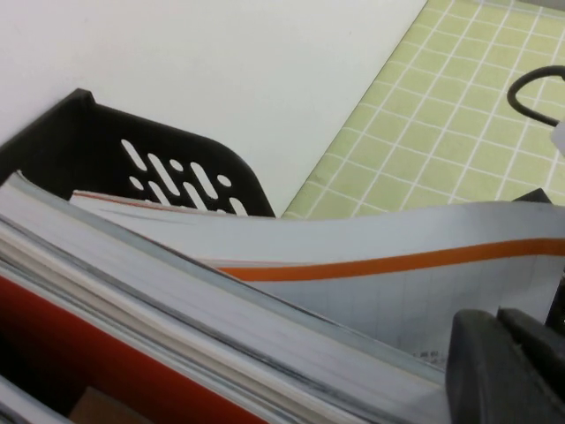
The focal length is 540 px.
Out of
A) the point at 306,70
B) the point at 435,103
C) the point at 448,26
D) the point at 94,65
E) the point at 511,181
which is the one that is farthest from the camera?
the point at 448,26

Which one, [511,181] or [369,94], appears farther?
[369,94]

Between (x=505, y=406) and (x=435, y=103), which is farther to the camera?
(x=435, y=103)

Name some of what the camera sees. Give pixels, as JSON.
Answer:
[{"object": "book", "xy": [415, 296]}]

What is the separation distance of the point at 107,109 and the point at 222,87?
0.389ft

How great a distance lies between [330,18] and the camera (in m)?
0.506

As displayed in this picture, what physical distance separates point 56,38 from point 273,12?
0.677ft

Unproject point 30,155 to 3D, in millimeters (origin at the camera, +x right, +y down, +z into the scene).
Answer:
(-109, -26, 231)

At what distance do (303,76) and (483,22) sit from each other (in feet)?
1.584

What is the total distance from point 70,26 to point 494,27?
0.754 meters

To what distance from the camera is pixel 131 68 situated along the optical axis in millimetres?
271

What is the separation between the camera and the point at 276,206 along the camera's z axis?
21.10 inches

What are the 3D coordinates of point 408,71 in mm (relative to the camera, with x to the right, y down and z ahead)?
(173, -205, 757)

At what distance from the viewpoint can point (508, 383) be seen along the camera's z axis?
85 mm

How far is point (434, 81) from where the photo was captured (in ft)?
2.420

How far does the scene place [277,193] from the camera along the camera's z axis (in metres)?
0.526

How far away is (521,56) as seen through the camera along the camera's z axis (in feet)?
2.514

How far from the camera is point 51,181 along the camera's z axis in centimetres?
24.9
